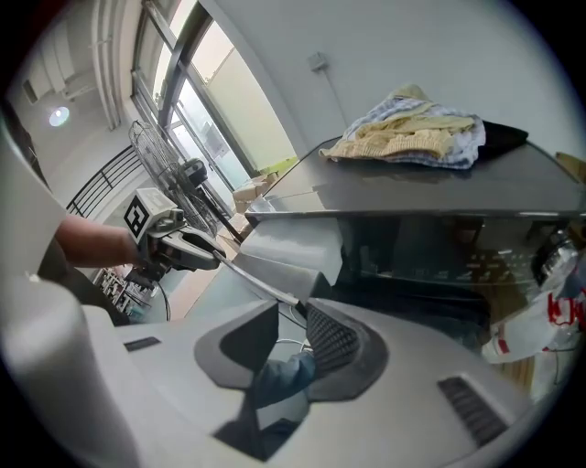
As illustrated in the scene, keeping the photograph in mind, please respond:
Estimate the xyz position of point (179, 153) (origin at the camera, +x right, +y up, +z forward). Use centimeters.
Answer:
(-243.0, 172.1, 220.9)

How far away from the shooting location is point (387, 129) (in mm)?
156

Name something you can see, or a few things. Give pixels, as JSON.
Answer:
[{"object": "panel", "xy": [253, 280]}]

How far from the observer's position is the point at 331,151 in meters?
0.242

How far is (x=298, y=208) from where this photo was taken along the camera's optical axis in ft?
0.584

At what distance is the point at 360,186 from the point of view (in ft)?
0.483

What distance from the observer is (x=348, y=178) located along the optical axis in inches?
6.87

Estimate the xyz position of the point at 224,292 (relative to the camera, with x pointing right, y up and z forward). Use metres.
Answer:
(-0.783, -0.678, 1.432)

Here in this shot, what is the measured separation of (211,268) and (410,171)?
0.316m

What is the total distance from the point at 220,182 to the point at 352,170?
104.09 inches

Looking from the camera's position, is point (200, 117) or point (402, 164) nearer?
point (402, 164)

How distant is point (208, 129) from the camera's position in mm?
1494

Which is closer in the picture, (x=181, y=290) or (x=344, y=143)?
(x=344, y=143)

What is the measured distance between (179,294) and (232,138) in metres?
2.556

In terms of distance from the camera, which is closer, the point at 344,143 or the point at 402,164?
the point at 402,164

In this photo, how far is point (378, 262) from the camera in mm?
145

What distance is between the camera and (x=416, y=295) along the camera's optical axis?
0.142 m

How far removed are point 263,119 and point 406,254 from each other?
1.586m
